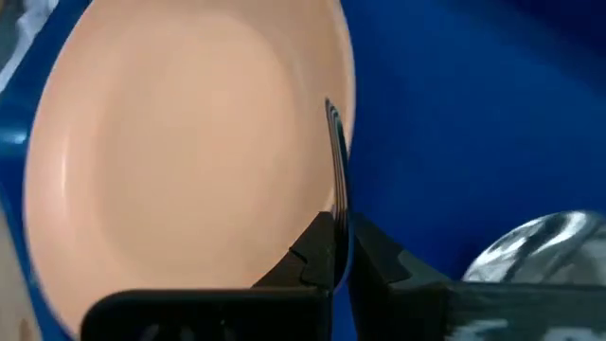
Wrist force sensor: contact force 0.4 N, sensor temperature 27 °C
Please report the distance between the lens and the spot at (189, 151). 197 millimetres
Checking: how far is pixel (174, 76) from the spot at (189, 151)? 56 millimetres
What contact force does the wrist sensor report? 0.4 N
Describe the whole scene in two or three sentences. A wrist or gripper camera looks down at a blue surface with a large peach-coloured plate or shallow dish on the left. Black gripper parts cross the bottom of the view, with a thin, shiny, dark metallic object upright between them. A shiny silver object is partly visible at the lower right.
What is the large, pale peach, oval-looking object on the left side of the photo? A plate or shallow dish
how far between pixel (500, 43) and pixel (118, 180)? 245 millimetres
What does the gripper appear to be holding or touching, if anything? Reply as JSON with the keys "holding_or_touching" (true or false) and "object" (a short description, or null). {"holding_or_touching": true, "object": "thin, shiny, dark metallic object"}
